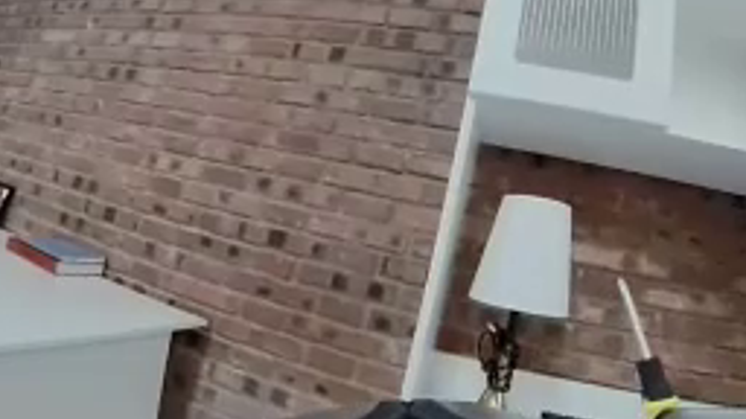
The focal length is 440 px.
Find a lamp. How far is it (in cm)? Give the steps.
Location: (523, 277)
Endpoints: (482, 302), (569, 302)
Size in the image = 569 − 482 = 87 px
True size ≈ 13.1 cm
Depth = focal length × true size / size in the image = 440 × 13.1 / 87 = 66.3 cm
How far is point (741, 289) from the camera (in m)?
0.80
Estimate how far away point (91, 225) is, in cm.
111.4
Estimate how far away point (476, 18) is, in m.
1.01
